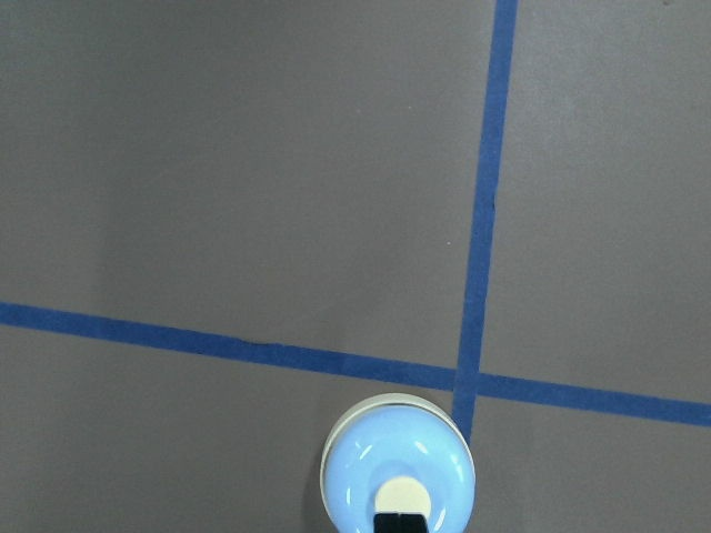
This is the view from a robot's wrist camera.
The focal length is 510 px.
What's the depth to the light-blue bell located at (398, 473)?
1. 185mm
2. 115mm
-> 1
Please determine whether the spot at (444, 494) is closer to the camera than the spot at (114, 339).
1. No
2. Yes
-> 2
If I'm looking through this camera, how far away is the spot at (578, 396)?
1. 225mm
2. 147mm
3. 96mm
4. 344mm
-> 1
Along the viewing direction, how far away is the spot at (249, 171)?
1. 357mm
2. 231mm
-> 2
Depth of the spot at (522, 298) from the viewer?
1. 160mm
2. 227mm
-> 2
